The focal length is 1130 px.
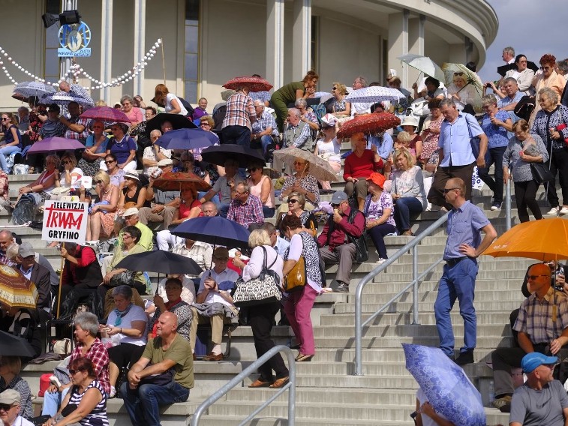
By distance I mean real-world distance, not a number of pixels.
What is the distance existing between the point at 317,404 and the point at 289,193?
5.31 m

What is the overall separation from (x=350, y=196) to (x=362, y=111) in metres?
5.82

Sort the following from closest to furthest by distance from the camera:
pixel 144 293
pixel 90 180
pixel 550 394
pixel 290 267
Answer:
1. pixel 550 394
2. pixel 290 267
3. pixel 144 293
4. pixel 90 180

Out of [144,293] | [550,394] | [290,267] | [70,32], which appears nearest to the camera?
[550,394]

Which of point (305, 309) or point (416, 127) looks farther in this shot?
point (416, 127)

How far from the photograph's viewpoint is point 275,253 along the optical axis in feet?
41.3

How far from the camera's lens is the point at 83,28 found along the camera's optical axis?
25414 mm

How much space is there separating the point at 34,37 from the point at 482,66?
1625 cm

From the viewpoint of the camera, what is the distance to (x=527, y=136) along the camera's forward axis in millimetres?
14755

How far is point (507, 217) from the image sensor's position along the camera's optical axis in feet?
46.6

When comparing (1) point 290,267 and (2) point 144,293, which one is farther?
(2) point 144,293

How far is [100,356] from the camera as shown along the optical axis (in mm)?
12294

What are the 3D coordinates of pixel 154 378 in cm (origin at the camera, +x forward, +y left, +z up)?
(1175, 134, -172)

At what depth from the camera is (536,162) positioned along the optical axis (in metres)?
14.4

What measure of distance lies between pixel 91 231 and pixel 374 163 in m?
4.38

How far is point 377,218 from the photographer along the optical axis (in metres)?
15.1

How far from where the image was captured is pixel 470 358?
11456 mm

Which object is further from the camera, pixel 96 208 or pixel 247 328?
pixel 96 208

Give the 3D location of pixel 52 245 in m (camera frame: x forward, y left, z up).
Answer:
(17.20, 3.52, -0.50)

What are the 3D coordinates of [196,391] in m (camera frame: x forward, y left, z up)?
(12.71, 0.99, -2.01)

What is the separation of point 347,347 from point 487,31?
85.1 ft

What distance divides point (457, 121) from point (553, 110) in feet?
4.26

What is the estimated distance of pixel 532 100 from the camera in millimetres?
18022
